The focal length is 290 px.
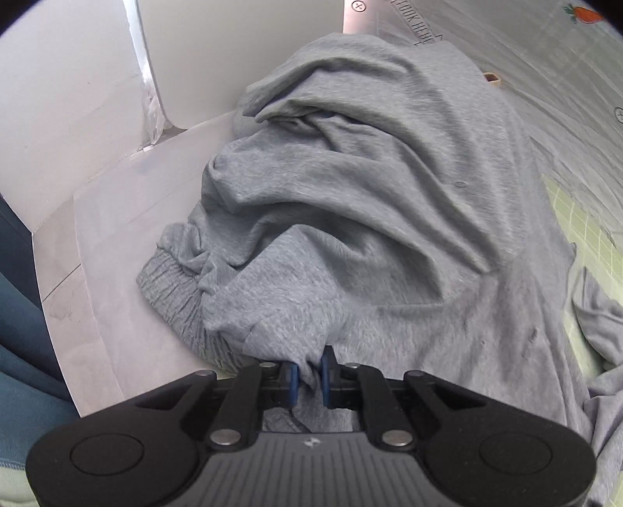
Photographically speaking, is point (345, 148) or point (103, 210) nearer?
point (345, 148)

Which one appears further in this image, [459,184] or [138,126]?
[138,126]

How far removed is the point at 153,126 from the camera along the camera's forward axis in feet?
1.128

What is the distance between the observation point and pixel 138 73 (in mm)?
274

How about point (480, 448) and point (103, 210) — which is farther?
point (103, 210)

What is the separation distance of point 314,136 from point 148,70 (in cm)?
30.2

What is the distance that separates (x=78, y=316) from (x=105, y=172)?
0.766 ft

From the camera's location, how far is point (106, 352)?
0.711 ft

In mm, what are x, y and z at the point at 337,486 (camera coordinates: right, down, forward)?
(5, 39, 46)

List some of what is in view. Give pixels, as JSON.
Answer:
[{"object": "crumpled grey sweatshirt", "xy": [370, 218]}]

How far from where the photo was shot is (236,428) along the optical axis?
0.209ft

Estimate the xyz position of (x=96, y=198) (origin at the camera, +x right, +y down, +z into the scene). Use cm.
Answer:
(-29.5, -12.0, 30.6)

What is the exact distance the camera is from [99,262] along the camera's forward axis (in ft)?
0.854

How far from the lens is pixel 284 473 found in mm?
50

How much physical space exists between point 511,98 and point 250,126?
0.459 metres

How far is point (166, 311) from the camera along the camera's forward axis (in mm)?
214

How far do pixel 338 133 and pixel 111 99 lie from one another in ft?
1.133

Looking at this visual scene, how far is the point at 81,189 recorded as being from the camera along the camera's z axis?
0.316 metres
